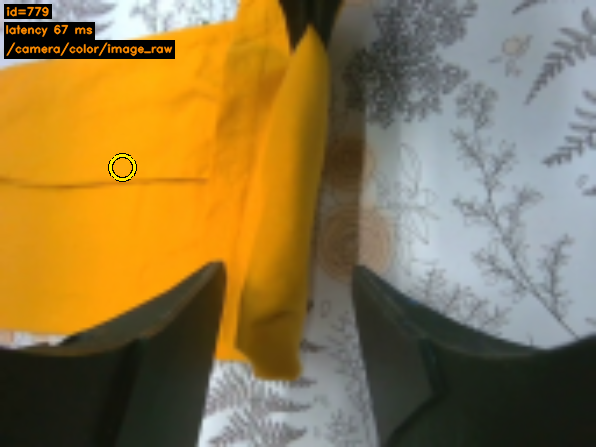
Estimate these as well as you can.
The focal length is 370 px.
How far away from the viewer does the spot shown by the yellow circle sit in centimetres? 23.7
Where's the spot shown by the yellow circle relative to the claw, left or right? left
